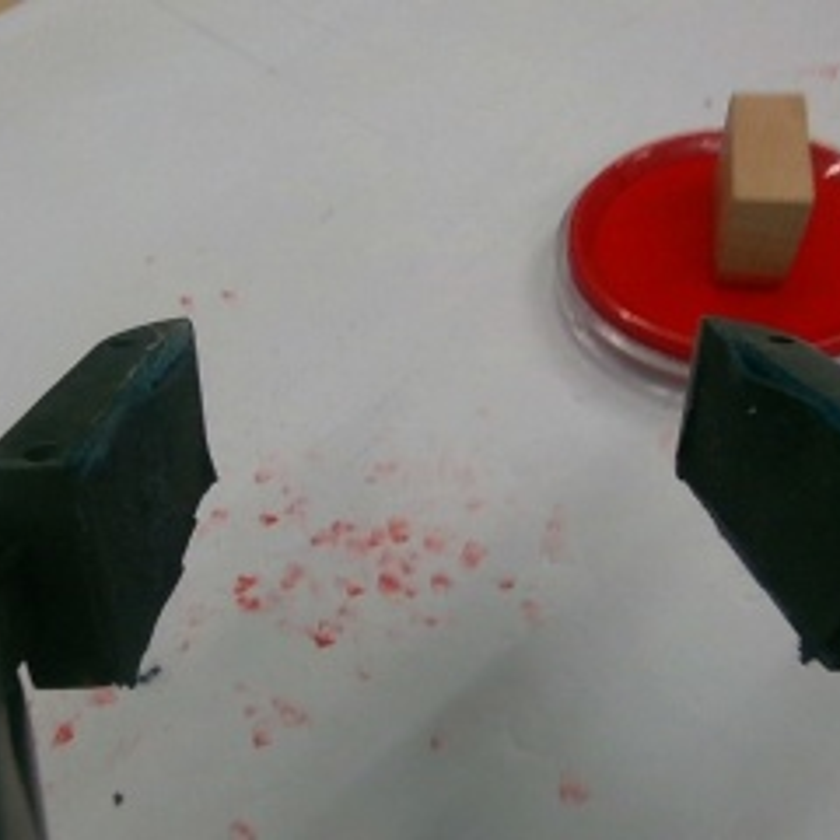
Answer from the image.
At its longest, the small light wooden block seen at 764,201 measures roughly 0.04 m.
